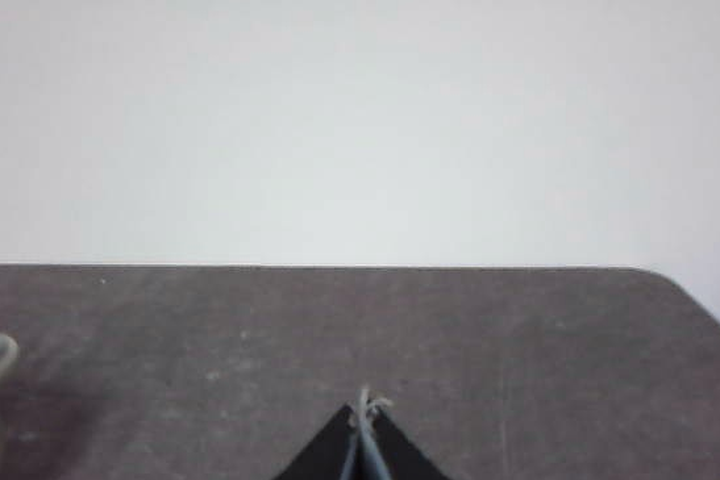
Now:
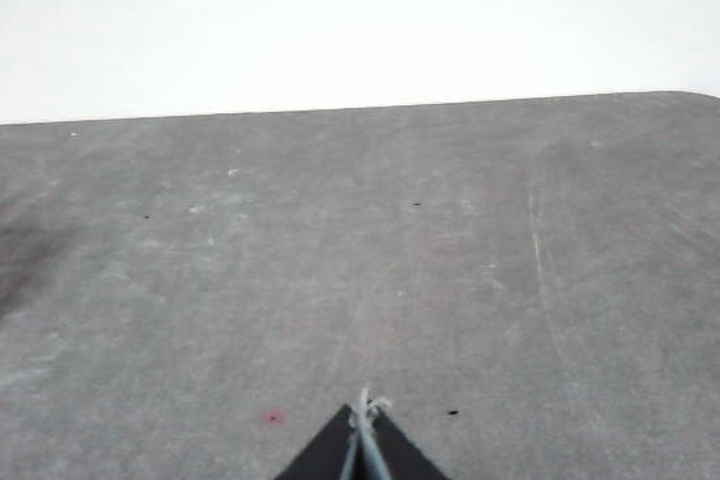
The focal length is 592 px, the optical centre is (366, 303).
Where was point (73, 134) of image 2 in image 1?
[102, 281]
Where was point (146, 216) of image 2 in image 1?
[169, 379]
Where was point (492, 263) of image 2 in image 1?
[465, 453]
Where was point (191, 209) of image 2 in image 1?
[209, 370]
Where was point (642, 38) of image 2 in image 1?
[604, 225]
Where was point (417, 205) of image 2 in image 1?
[404, 383]
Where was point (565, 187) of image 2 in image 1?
[531, 371]
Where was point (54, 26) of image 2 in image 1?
[96, 188]
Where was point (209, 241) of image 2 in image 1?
[223, 413]
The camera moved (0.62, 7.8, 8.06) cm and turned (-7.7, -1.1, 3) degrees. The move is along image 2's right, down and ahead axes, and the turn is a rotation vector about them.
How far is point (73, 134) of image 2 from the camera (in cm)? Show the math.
In image 1: (102, 281)
Lens distortion: small
With the camera's turn undone = (102, 281) rotated by (7.7, 1.1, -3) degrees = (109, 215)
Disparity in y = 215 − 134 = 81 px
Pixels from centre = 215 − 303 = -88 px
Depth = (focal length × move down − pixels from centre × move ahead) / disparity = (592 × 7.8 − (-88) × 8.06) / 81 = (4617.6 − (-709.28)) / 81 = 5326.88 / 81 = 65.8 cm
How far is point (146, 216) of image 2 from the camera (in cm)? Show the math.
In image 1: (169, 379)
Lens distortion: small
With the camera's turn undone = (169, 379) rotated by (7.7, 1.1, -3) degrees = (185, 309)
Disparity in y = 309 − 216 = 93 px
Pixels from centre = 309 − 303 = 6 px
Depth = (focal length × move down − pixels from centre × move ahead) / disparity = (592 × 7.8 − 6 × 8.06) / 93 = (4617.6 − 48.36) / 93 = 4569.24 / 93 = 49.1 cm
